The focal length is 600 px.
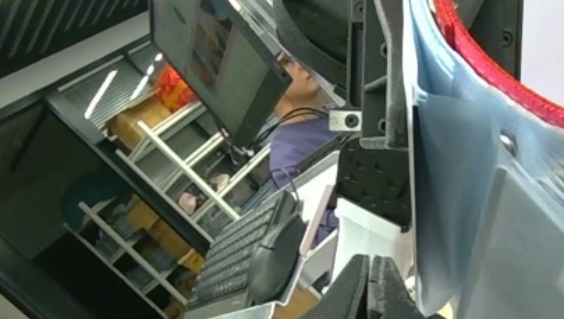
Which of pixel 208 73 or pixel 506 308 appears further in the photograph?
pixel 208 73

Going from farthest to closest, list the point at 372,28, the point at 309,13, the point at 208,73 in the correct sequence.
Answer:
1. the point at 208,73
2. the point at 309,13
3. the point at 372,28

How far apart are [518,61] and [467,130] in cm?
13.5

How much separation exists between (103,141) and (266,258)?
426.9 cm

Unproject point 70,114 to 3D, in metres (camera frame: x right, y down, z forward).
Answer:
(-1.469, -0.309, 4.654)

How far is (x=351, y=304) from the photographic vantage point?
108 mm

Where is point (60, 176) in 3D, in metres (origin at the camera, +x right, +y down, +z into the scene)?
(-1.574, 0.132, 4.746)

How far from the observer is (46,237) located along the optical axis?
456.7cm

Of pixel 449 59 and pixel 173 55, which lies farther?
pixel 173 55

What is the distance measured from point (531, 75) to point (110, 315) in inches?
170.50

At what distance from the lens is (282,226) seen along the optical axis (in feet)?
2.042

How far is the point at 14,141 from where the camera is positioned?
182.72 inches

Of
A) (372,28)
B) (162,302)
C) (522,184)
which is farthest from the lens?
(162,302)

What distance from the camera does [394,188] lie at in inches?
14.06

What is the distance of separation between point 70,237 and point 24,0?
5.386 feet

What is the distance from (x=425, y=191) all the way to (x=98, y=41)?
5064 mm

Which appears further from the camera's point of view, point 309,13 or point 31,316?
point 31,316

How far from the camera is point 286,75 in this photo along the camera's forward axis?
1.946ft

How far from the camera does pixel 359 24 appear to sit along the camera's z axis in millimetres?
254

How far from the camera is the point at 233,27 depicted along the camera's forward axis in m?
0.614

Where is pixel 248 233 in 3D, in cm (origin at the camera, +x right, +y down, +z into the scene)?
(-3.8, 9.2, 76.1)

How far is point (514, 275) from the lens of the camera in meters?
0.125

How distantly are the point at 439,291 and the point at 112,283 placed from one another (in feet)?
15.477
